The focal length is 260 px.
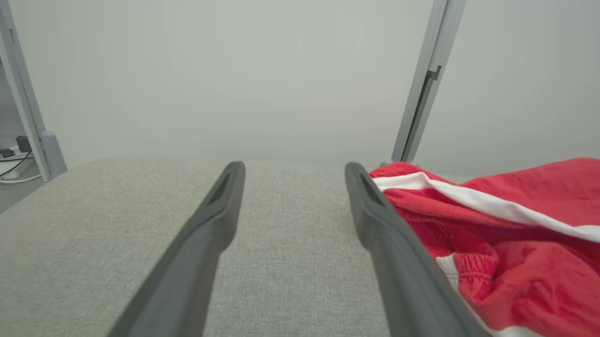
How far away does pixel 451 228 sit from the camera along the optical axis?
0.794 feet

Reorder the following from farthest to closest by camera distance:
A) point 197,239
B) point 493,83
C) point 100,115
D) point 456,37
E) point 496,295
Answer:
point 100,115 → point 493,83 → point 456,37 → point 496,295 → point 197,239

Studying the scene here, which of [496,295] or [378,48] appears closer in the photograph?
[496,295]

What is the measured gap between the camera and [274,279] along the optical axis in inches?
8.99

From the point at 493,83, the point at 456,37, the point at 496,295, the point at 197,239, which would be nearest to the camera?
the point at 197,239

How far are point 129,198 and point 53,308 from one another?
0.142 meters

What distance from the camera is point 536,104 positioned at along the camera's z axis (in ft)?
2.068

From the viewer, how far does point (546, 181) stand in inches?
9.53

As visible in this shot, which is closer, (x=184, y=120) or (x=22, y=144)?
(x=184, y=120)

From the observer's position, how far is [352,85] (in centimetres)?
62.6

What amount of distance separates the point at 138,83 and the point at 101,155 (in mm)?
266

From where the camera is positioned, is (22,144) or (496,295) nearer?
(496,295)

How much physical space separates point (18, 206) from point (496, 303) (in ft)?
1.624

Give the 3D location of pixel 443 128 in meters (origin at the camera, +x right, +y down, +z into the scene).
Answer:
(0.376, -0.106, 0.677)

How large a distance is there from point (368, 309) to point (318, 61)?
0.531 metres

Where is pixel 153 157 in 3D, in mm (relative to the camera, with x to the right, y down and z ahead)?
(-243, -18, 433)

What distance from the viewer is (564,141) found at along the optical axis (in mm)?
679

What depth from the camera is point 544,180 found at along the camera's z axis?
24.3 centimetres

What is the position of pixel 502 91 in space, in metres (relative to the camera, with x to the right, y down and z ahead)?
(0.501, -0.191, 0.619)

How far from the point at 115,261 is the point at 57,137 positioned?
2.412ft

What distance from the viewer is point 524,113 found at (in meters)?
0.644

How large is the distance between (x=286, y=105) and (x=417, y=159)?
39.3 centimetres

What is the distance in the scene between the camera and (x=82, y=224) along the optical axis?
0.272m
